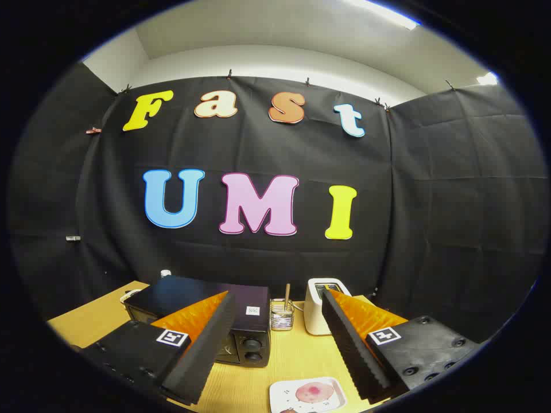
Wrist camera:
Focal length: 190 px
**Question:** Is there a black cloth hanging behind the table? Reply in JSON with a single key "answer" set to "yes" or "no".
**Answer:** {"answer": "yes"}

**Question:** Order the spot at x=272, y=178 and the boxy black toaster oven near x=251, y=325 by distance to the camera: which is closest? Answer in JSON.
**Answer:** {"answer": "boxy black toaster oven near x=251, y=325"}

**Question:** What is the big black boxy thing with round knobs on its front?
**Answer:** It looks like a toaster oven.

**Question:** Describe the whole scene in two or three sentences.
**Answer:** A fisheye view shows a two-fingered gripper with orange and black fingers reaching over a light wooden table. On the table are a boxy black appliance with knobs, a white appliance, a small metal holder and a pale tray with something pink on it. Behind them, colourful letters spelling "Fast UMI" hang on a black cloth.

